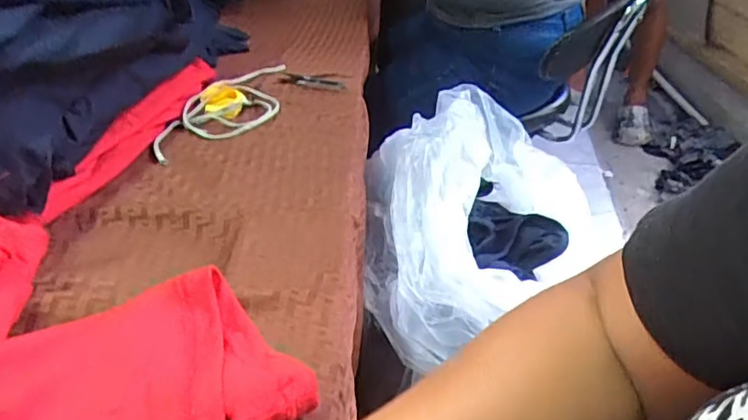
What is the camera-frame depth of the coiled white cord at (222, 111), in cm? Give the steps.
Edges: (152, 150), (278, 100)
Actual size across the line of sight ≈ 17.6 cm
Apparent size = sqrt((278 - 152)^2 + (150 - 100)^2) = 136 px
Focal length ≈ 560 px
Depth = focal length * actual size / apparent size = 560 * 17.6 / 136 = 72.5 cm
